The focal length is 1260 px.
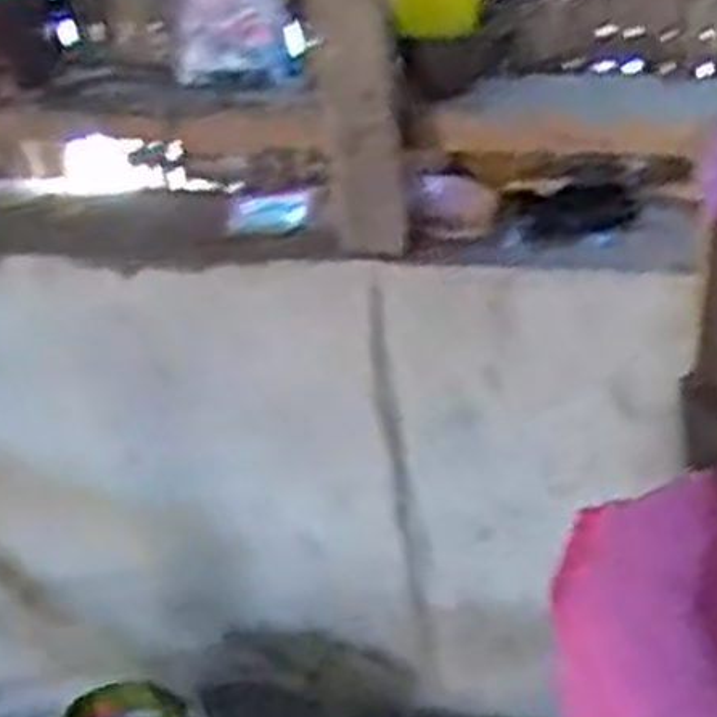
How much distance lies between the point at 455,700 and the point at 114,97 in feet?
2.632

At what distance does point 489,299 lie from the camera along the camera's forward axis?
1.185 meters

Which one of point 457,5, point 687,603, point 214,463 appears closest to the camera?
point 687,603

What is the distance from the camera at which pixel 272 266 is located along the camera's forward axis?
119.6cm

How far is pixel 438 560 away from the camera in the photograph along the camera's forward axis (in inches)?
54.95

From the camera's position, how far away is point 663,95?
1175 mm

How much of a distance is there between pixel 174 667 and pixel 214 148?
714 mm

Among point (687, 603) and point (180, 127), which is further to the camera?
point (180, 127)

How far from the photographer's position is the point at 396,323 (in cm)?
121.5

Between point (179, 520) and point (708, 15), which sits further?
point (179, 520)

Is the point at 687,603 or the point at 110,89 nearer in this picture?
the point at 687,603

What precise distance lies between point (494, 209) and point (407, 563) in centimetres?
44.3

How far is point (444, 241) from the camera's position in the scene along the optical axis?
46.04 inches

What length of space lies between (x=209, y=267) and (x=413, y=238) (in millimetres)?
193

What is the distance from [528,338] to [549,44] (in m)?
0.268

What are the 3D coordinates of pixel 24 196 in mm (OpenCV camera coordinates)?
(-337, -161, 1347)

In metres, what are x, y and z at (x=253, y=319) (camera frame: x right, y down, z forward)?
(-0.100, -0.036, 1.239)

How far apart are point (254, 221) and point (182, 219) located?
0.252ft

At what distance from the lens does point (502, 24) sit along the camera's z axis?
3.803 ft

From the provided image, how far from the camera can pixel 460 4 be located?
108.3cm

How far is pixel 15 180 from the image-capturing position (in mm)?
1331

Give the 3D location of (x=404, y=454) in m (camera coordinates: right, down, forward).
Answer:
(0.049, 0.102, 1.325)

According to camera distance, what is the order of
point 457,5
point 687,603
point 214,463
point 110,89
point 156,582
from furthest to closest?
1. point 156,582
2. point 214,463
3. point 110,89
4. point 457,5
5. point 687,603
